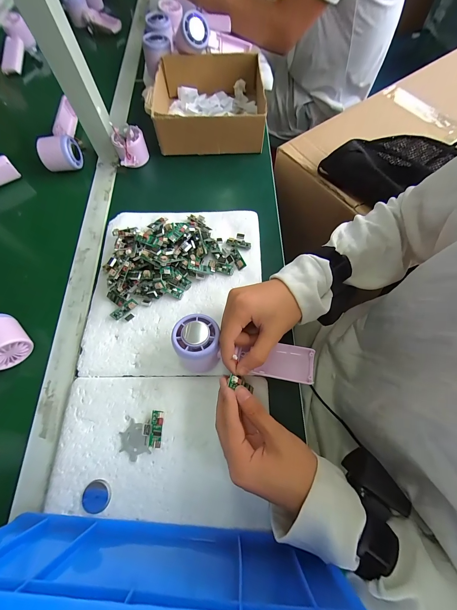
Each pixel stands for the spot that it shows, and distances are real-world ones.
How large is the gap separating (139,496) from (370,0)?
1.022m

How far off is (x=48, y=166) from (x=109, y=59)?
508 mm

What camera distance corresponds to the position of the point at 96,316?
0.371 meters

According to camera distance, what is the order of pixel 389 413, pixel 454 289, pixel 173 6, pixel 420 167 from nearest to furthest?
pixel 454 289
pixel 389 413
pixel 420 167
pixel 173 6

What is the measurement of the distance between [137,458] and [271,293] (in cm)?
24.2

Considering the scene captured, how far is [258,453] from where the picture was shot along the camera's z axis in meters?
0.244

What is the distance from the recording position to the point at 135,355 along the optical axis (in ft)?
1.138

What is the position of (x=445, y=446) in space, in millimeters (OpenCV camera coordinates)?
(172, 112, 205)

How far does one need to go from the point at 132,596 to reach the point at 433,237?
42.3 centimetres

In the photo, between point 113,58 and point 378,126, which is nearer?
point 378,126

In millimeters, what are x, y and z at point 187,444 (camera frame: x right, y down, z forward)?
(-48, 163, 302)

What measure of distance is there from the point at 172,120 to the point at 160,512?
562mm

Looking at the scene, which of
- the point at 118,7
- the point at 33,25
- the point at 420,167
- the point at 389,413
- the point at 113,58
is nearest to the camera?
the point at 389,413

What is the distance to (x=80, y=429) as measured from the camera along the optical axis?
0.311 metres

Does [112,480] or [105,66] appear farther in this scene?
[105,66]

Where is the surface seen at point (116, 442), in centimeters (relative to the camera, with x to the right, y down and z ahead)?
(-13.1, 16.2, 30.5)

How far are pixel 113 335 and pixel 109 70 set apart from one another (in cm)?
85.7

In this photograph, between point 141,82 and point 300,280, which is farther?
point 141,82

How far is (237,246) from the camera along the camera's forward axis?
407 millimetres

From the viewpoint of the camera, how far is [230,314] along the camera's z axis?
0.283 metres

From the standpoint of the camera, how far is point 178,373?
1.114 ft

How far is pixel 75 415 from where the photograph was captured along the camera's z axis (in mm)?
317

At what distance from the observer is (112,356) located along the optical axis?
1.138ft
